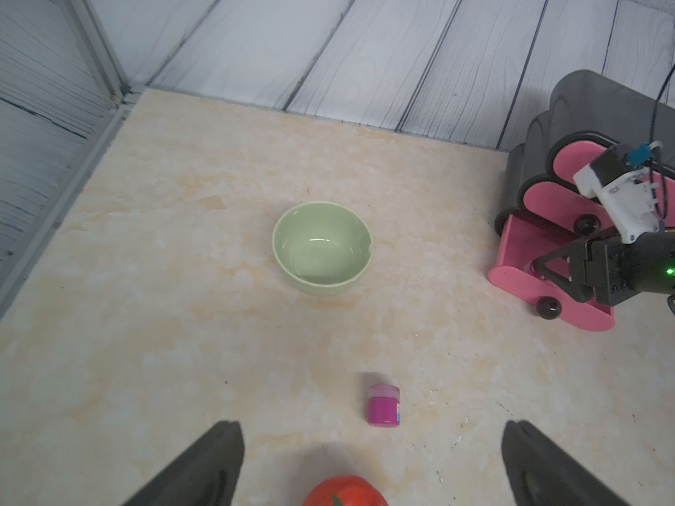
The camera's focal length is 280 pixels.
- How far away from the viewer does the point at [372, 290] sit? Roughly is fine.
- 36cm
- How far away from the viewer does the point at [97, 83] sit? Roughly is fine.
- 48cm
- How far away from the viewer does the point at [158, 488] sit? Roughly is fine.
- 6cm
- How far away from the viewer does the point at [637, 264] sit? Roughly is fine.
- 24cm
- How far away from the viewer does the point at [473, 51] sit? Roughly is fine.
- 46cm
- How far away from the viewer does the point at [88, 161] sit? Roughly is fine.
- 42cm
